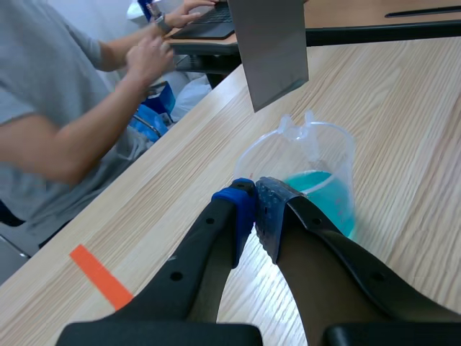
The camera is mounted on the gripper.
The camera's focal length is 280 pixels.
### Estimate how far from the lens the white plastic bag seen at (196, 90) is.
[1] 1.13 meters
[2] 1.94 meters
2

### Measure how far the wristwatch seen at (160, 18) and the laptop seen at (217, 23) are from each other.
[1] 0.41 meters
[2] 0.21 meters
2

